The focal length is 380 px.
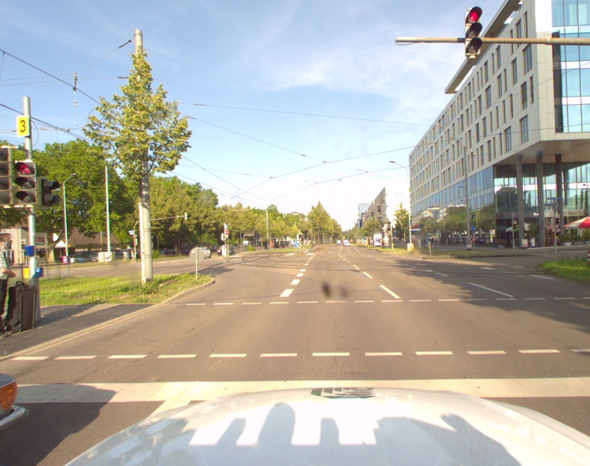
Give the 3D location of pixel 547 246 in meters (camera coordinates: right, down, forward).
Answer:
(27.50, 1.43, 38.92)

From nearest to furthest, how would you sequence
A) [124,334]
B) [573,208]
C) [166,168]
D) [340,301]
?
[124,334] < [340,301] < [166,168] < [573,208]

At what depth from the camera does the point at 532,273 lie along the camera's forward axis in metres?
14.1

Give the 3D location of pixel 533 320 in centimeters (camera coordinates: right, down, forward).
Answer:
(433, 158, 649)

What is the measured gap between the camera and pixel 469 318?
22.7 ft

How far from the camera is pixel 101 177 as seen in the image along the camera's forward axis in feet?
179

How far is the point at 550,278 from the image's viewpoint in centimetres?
1248

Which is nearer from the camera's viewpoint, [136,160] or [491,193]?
[136,160]

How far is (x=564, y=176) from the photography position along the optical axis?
4111 cm

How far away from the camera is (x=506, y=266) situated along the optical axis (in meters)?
18.3

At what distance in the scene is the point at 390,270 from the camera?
18.1 meters

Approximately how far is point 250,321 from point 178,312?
7.09ft

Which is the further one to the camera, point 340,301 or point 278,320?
point 340,301

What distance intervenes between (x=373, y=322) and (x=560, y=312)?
3.91m

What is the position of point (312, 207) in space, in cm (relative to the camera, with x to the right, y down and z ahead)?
(333, -435, 6791)

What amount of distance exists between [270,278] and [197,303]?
648 centimetres

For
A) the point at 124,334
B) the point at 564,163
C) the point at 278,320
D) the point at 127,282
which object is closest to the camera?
the point at 124,334

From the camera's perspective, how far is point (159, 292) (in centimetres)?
1191

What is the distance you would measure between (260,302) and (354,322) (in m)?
3.43

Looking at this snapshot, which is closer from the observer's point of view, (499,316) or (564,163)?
(499,316)

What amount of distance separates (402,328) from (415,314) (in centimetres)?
124

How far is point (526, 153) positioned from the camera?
41184mm

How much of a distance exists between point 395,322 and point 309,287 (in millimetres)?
5827
